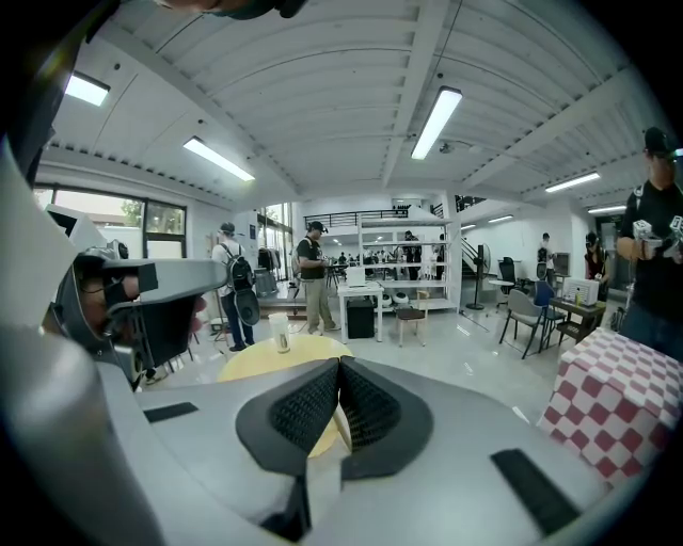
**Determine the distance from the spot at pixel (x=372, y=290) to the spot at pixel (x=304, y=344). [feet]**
4 feet

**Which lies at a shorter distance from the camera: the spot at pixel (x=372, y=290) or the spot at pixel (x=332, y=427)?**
The spot at pixel (x=332, y=427)

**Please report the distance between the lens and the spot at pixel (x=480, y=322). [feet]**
7 feet

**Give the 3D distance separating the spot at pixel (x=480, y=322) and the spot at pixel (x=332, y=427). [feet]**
10 feet

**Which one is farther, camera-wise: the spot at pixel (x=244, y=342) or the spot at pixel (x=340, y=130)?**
The spot at pixel (x=244, y=342)

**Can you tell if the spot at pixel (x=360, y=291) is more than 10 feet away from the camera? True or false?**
False

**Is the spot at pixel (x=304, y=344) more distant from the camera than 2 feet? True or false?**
True

